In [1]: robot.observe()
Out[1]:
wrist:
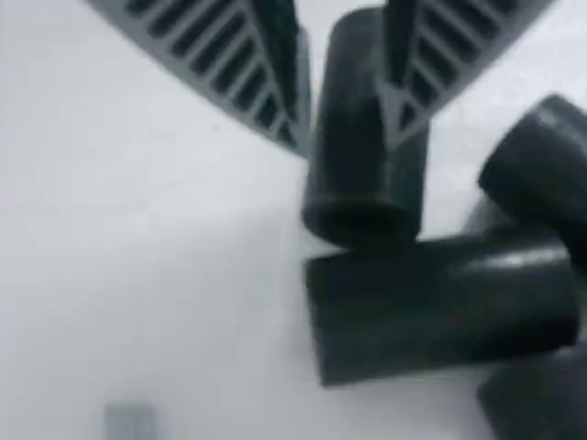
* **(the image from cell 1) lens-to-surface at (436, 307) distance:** 13 cm
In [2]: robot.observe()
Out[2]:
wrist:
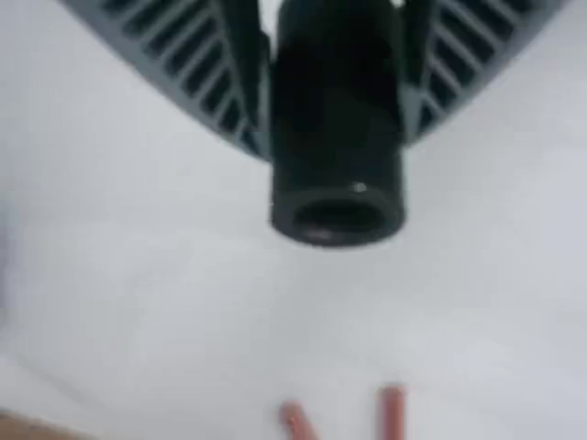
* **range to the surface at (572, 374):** 26 cm
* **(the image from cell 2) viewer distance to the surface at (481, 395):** 27 cm
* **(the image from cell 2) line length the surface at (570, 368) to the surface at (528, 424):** 4 cm
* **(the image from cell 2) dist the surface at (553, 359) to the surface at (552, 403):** 3 cm
